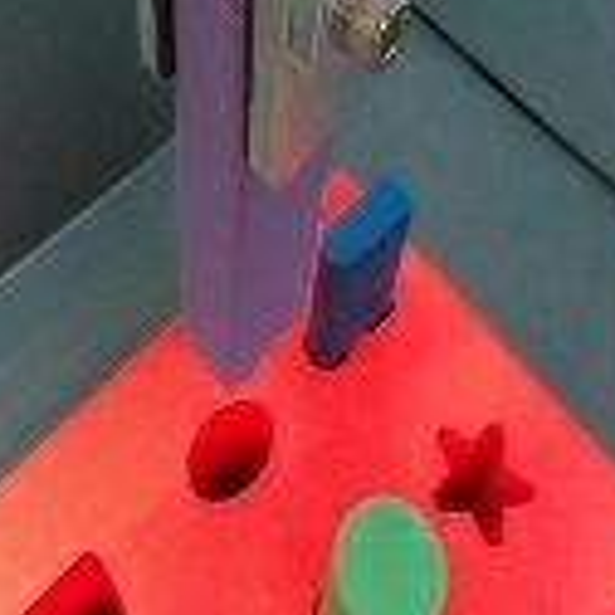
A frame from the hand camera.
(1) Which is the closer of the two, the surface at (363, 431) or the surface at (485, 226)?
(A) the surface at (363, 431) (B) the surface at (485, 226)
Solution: (A) the surface at (363, 431)
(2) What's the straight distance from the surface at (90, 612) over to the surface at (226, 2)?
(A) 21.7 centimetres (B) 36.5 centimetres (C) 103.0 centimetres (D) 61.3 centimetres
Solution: (A) 21.7 centimetres
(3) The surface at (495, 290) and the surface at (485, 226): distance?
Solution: 3.0 centimetres
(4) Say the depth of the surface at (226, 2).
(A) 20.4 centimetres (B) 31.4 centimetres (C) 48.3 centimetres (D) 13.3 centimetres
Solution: (D) 13.3 centimetres
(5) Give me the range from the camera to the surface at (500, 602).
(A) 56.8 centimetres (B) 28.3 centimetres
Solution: (B) 28.3 centimetres
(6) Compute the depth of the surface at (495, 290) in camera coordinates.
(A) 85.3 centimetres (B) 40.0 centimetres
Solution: (B) 40.0 centimetres
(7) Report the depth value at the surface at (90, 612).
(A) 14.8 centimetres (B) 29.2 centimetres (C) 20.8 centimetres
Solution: (B) 29.2 centimetres
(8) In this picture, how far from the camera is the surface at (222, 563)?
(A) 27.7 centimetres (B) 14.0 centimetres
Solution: (A) 27.7 centimetres
